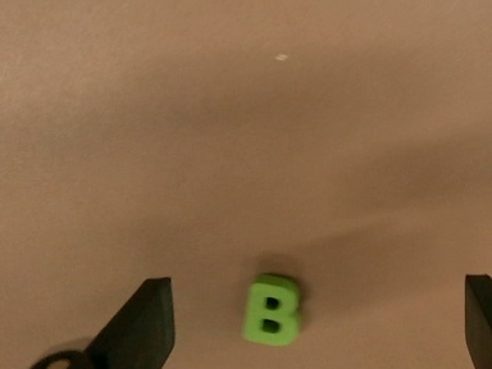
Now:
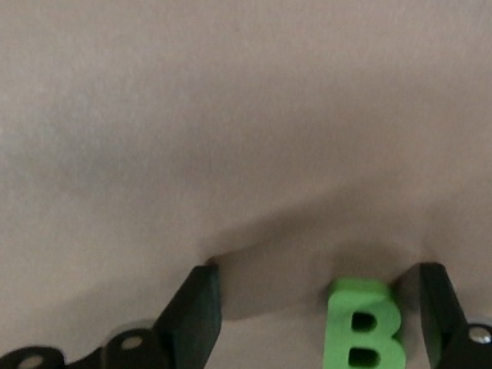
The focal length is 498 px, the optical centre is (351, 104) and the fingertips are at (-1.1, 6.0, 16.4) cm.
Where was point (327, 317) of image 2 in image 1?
[248, 298]
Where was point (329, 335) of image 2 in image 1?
[250, 310]
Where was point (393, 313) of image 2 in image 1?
[293, 299]
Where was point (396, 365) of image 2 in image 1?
[291, 333]
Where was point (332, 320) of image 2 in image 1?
[252, 301]
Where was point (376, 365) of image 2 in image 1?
[278, 332]
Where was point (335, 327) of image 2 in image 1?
[254, 305]
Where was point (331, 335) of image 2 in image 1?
[251, 310]
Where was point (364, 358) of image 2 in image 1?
[271, 326]
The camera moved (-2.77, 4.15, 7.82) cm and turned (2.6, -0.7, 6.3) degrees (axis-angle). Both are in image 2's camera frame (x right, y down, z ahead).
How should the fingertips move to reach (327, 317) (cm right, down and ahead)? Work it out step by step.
Same point in image 1: (248, 298)
Lens distortion: small
Without the rotation = (248, 298) rotated by (-2.6, 0.7, -6.3) degrees = (276, 334)
Disparity in x = 276 − 327 = -51 px
Pixels from centre = 276 − 351 = -75 px
Depth = (focal length × move right − pixels from centre × move ahead) ÷ disparity = (498 × (-2.77) − (-75) × 7.82) ÷ (-51) = (-1379.46 − (-586.5)) ÷ (-51) = -792.96 ÷ (-51) = 15.5 cm
Right of the camera = (x − centre x) × depth ÷ focal length = (327 − 351) × 15.5 ÷ 498 = -0.7 cm
Down from the camera = (y − centre y) × depth ÷ focal length = (317 − 104) × 15.5 ÷ 498 = 6.6 cm
Offset = (right, down, depth) − fingertips = (-0.7, 6.6, 15.5) − (-1.1, 6.0, 16.4) = (0.4, 0.6, -0.9) cm
If I closed now, would that point be between the fingertips? yes
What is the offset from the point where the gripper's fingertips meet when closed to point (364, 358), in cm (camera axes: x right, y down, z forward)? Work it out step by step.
Same point in image 1: (271, 326)
Lens distortion: small
Without the rotation = (271, 326) rotated by (-2.6, 0.7, -6.3) degrees = (302, 361)
Disparity in x = 302 − 364 = -62 px
Pixels from centre = 302 − 351 = -49 px
Depth = (focal length × move right − pixels from centre × move ahead) ÷ disparity = (498 × (-2.77) − (-49) × 7.82) ÷ (-62) = (-1379.46 − (-383.18)) ÷ (-62) = -996.28 ÷ (-62) = 16.1 cm
Right of the camera = (x − centre x) × depth ÷ focal length = (364 − 351) × 16.1 ÷ 498 = 0.4 cm
Down from the camera = (y − centre y) × depth ÷ focal length = (358 − 104) × 16.1 ÷ 498 = 8.2 cm
Offset = (right, down, depth) − fingertips = (0.4, 8.2, 16.1) − (-1.1, 6.0, 16.4) = (1.5, 2.2, -0.3) cm
If I closed now, would that point be between the fingertips? no
